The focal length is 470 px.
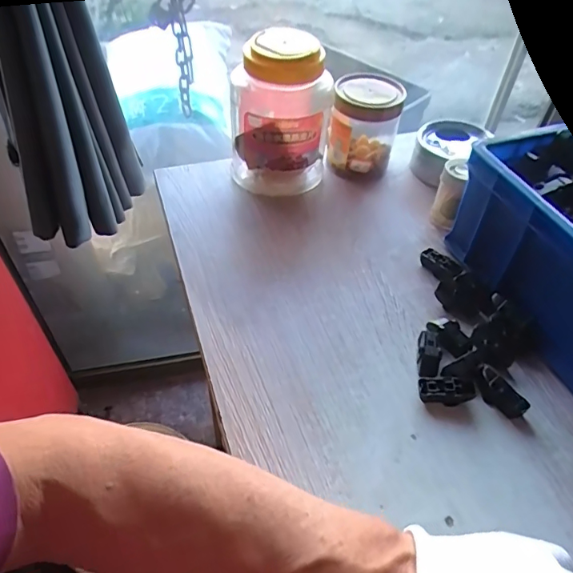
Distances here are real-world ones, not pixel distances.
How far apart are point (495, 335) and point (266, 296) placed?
22.6cm

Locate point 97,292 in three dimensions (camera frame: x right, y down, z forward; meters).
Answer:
(-0.493, 0.016, 1.232)

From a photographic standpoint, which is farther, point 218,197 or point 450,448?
point 218,197

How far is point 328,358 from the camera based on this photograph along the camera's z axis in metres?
0.43

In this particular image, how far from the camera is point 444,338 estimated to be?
439 millimetres

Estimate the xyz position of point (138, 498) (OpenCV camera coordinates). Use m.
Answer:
(-0.083, 0.119, 0.267)

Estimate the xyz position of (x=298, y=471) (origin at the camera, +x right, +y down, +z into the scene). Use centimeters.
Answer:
(1.0, 14.5, 37.1)

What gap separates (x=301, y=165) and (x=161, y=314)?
0.79 metres

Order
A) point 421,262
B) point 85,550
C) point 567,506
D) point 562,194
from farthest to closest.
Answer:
point 421,262 → point 562,194 → point 567,506 → point 85,550

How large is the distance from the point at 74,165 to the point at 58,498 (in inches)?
15.96

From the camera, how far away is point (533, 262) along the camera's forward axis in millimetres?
427

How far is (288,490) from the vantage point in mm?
297

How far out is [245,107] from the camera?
0.54 m

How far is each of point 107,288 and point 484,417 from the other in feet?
3.43

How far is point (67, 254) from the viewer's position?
3.630ft

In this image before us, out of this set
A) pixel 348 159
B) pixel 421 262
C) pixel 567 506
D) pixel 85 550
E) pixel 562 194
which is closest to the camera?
pixel 85 550

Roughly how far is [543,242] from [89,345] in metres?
1.16

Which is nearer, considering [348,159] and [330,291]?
[330,291]

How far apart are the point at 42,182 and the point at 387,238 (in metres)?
0.44

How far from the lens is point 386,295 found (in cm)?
48.7

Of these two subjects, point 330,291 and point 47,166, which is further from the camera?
point 47,166

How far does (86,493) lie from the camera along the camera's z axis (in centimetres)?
25.9

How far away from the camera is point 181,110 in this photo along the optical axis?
115.5 centimetres
